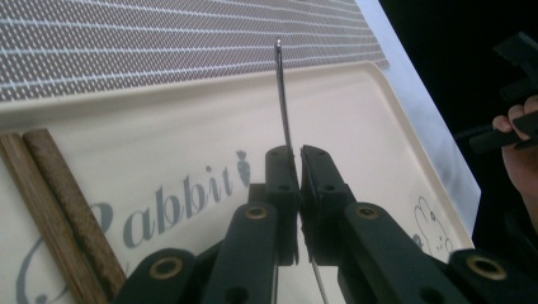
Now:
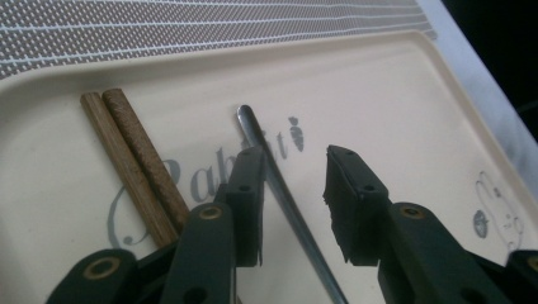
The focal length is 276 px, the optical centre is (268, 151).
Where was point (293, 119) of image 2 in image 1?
[241, 153]
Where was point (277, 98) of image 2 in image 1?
[225, 131]
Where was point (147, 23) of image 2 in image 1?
[87, 50]
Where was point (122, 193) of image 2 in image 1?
[39, 245]
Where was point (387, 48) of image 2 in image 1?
[341, 78]
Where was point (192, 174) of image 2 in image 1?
[126, 217]
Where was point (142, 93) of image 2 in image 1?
[73, 129]
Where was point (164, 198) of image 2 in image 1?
[89, 249]
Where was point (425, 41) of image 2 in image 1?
[378, 72]
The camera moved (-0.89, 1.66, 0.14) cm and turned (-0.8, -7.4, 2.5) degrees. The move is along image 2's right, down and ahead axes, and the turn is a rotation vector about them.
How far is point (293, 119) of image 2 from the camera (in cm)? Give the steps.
Same point in image 1: (241, 153)
Lens distortion: small
Corrected for the turn = (241, 153) rotated by (0.8, 7.4, -2.5) degrees = (277, 150)
Parallax in y = 150 - 119 = 31 px
Pixels from centre = 150 - 151 = -1 px
Depth = (focal length * move down - pixels from centre * move ahead) / parallax = (276 * 1.66 - (-1) * 0.14) / 31 = (458.16 - (-0.14)) / 31 = 458.3 / 31 = 14.8 cm
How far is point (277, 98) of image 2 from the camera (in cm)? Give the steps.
Same point in image 1: (225, 131)
Lens distortion: small
Corrected for the turn = (225, 131) rotated by (0.8, 7.4, -2.5) degrees = (260, 128)
Parallax in y = 128 - 98 = 30 px
Pixels from centre = 128 - 151 = -23 px
Depth = (focal length * move down - pixels from centre * move ahead) / parallax = (276 * 1.66 - (-23) * 0.14) / 30 = (458.16 - (-3.22)) / 30 = 461.38 / 30 = 15.4 cm
